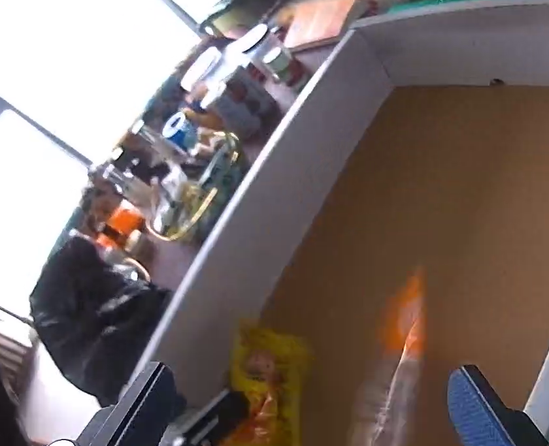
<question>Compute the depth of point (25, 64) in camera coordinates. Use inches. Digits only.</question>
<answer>90.7</answer>
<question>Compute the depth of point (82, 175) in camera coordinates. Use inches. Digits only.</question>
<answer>108.9</answer>
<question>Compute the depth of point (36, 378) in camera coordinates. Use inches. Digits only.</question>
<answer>78.6</answer>
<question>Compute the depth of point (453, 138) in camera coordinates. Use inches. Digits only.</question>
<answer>14.0</answer>
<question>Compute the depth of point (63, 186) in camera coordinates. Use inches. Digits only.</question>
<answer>105.4</answer>
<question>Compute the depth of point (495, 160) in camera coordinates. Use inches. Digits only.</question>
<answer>12.3</answer>
